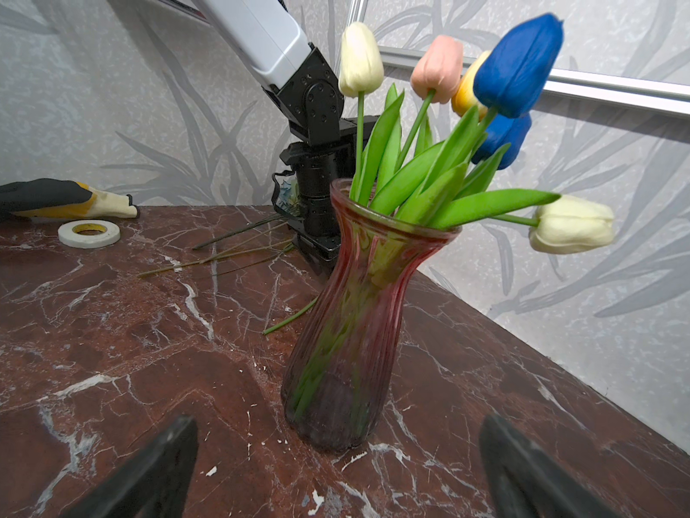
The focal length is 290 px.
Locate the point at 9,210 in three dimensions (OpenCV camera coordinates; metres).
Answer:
(-0.477, -0.065, 0.397)

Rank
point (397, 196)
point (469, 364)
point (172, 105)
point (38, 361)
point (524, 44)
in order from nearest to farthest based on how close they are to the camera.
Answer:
point (524, 44) < point (397, 196) < point (38, 361) < point (469, 364) < point (172, 105)

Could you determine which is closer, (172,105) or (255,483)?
(255,483)

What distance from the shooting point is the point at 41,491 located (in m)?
0.19

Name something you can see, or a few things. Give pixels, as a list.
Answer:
- dark red ribbed glass vase [349, 341]

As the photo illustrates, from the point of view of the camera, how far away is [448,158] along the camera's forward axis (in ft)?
0.62

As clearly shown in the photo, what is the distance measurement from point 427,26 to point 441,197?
2.189 feet

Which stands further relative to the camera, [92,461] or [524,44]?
[92,461]

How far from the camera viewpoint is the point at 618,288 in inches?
18.98

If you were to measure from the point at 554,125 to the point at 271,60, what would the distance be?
1.634 feet

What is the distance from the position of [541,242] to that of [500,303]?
46.7 centimetres

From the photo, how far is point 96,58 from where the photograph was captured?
498 mm

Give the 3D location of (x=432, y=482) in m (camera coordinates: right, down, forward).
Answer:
(0.082, 0.198, 0.276)

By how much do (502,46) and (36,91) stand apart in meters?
0.69

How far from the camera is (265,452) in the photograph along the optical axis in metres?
0.25

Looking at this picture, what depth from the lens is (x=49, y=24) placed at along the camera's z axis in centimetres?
44.8

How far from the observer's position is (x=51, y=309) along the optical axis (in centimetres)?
31.1

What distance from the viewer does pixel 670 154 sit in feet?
1.41
